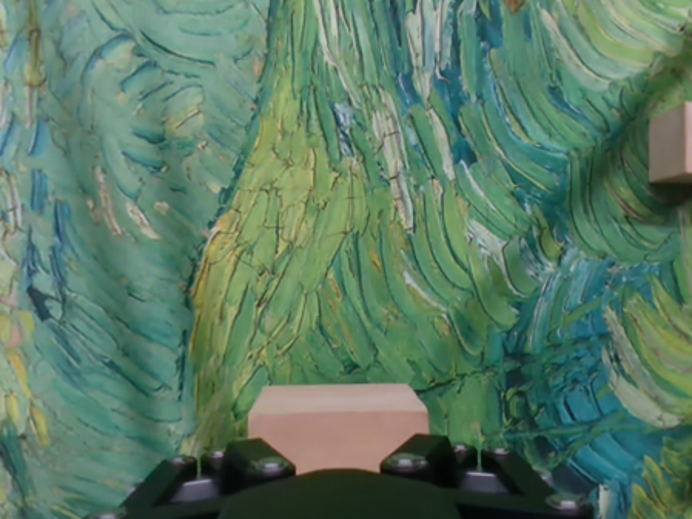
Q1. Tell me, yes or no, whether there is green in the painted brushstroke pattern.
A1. Yes, there is.

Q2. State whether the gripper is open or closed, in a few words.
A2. Partly open, with a gap between the fingers.

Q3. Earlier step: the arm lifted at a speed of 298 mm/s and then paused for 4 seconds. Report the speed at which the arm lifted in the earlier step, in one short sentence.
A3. The arm lifted at 298 mm/s.

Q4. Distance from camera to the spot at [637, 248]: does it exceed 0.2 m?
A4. Yes.

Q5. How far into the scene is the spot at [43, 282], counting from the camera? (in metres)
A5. 0.293 m.

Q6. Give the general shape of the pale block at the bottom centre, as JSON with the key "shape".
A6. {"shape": "rectangular block"}

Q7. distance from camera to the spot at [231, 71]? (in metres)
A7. 0.306 m.

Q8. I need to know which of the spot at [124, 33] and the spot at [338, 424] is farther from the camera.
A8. The spot at [124, 33].

